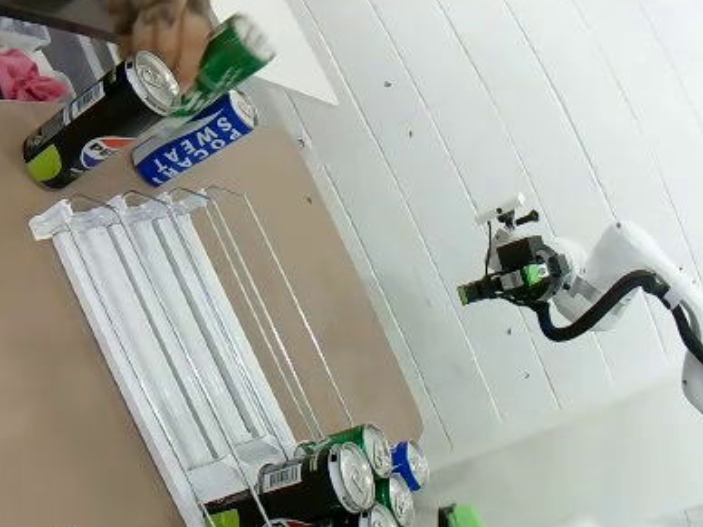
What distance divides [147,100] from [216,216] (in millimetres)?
307

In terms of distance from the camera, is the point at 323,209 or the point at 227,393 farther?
the point at 323,209

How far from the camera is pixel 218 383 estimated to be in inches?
24.10

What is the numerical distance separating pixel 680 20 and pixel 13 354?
2069 mm

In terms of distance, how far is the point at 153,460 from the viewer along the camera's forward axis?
1.619 feet

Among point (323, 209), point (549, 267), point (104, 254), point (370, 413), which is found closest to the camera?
point (104, 254)

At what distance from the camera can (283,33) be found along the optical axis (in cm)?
146.0

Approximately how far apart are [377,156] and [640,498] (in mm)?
1436

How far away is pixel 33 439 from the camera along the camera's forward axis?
0.40m

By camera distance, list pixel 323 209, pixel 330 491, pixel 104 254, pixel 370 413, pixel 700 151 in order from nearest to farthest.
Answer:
pixel 330 491, pixel 104 254, pixel 370 413, pixel 323 209, pixel 700 151

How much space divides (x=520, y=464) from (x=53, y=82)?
6.284ft

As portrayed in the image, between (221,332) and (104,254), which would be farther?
(221,332)

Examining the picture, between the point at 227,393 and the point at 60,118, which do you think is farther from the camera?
the point at 227,393

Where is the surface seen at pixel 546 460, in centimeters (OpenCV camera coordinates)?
(66.3, 64.3, 206.6)

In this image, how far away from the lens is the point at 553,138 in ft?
6.45

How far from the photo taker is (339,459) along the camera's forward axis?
1.542 ft

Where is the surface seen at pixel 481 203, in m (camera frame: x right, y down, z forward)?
(0.411, -0.192, 2.051)

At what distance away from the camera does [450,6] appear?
6.504 feet

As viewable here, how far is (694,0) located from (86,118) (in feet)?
6.51

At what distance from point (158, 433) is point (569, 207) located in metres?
1.73

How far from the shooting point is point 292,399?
0.75 m

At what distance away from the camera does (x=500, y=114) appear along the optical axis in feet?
6.56

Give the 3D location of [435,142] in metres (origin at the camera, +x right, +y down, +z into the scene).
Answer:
(0.271, -0.387, 2.061)
